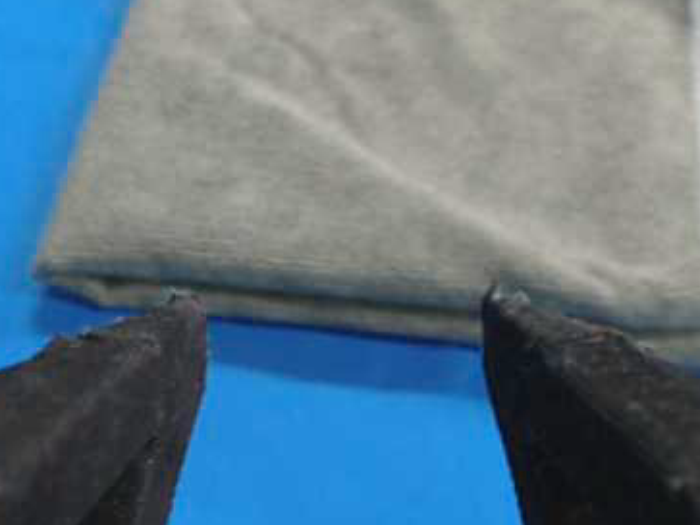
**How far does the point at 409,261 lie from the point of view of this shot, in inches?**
roughly 15.1 in

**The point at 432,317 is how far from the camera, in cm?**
roughly 38.2 cm

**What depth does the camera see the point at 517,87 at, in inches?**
roughly 18.2 in

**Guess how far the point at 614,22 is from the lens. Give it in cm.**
roughly 49.7 cm

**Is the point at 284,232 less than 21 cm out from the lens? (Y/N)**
N

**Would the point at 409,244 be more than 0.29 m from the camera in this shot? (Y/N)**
Y

